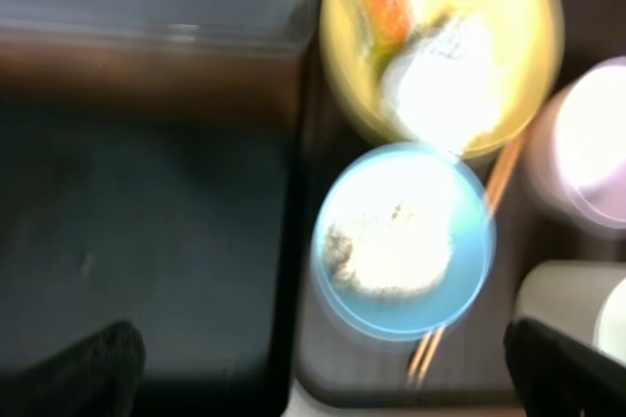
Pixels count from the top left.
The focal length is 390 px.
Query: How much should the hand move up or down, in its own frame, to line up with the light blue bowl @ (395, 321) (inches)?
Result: down 5.0
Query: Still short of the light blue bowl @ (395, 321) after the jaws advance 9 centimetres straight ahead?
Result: yes
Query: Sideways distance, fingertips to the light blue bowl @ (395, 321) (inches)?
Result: right 2.1
